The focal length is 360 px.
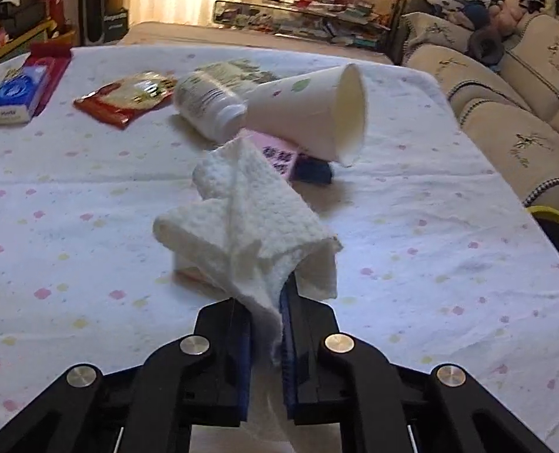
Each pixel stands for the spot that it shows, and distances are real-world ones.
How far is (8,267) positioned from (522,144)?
143.9 centimetres

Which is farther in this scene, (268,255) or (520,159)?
(520,159)

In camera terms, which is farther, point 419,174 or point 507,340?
point 419,174

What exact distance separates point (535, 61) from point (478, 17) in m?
0.511

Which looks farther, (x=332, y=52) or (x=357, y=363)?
(x=332, y=52)

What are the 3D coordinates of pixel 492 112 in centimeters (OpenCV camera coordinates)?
(89.3, -44.4, 126.8)

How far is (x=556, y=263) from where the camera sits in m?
0.290

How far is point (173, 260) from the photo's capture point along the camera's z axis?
0.738ft

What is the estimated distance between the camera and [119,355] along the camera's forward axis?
0.175 metres

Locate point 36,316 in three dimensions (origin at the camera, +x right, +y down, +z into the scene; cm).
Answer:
(-14.1, 5.7, 17.5)

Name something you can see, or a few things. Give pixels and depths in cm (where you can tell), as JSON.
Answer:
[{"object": "pink strawberry milk carton", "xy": [284, 157], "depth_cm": 25.6}, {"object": "crumpled white paper towel", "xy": [251, 222]}, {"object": "blue tissue pack", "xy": [16, 95], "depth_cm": 27.8}, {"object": "table", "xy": [40, 260], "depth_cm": 20.0}, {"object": "white bottle", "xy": [207, 98], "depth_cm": 29.7}, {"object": "red snack wrapper", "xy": [128, 98], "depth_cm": 32.1}]

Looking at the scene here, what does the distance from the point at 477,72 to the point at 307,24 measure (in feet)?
4.168

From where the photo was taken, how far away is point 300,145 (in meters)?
0.269

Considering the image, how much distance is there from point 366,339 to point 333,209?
0.365 feet

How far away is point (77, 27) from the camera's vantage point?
1853mm

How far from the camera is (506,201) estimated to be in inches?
13.56

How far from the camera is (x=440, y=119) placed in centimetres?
44.4

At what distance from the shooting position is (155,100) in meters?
0.337
